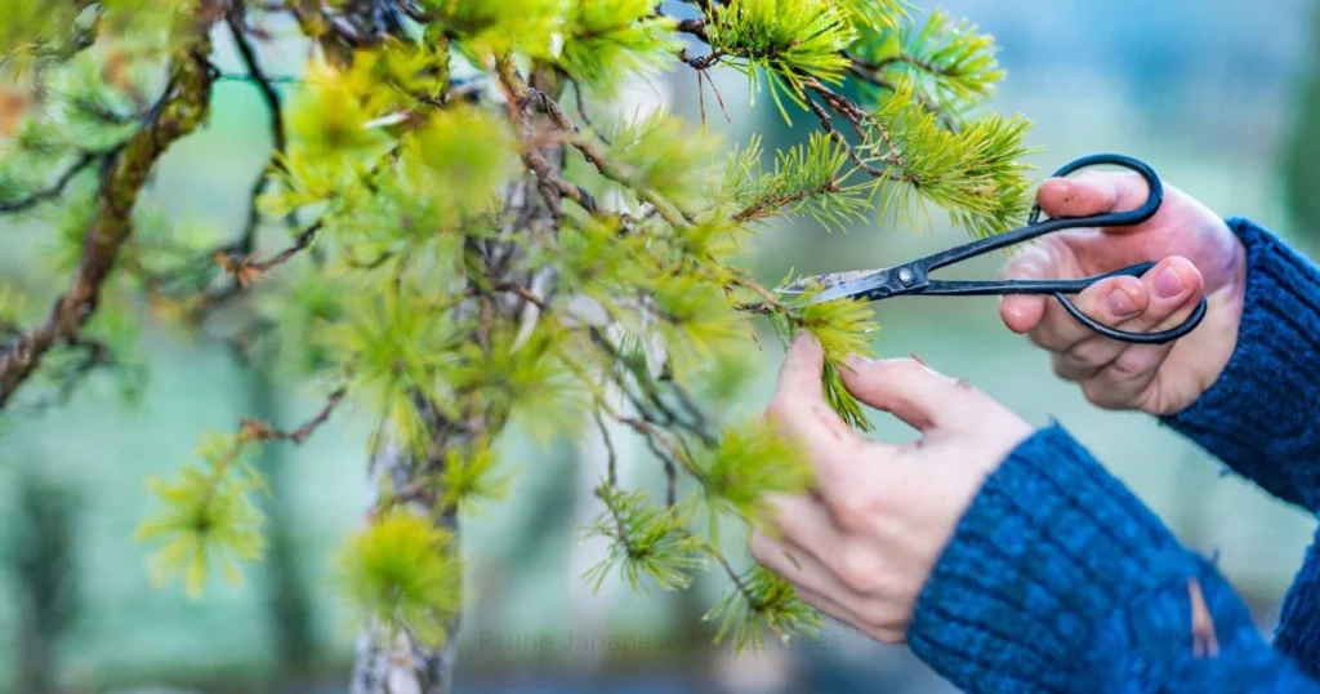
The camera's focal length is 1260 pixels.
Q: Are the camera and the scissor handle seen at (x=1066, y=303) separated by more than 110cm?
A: no
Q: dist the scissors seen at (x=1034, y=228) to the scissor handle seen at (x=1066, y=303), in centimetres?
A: 4.3
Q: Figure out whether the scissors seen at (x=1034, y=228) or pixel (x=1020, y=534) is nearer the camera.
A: pixel (x=1020, y=534)
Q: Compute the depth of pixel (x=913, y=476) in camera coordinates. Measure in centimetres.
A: 41.2
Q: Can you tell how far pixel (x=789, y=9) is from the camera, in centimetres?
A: 41.6
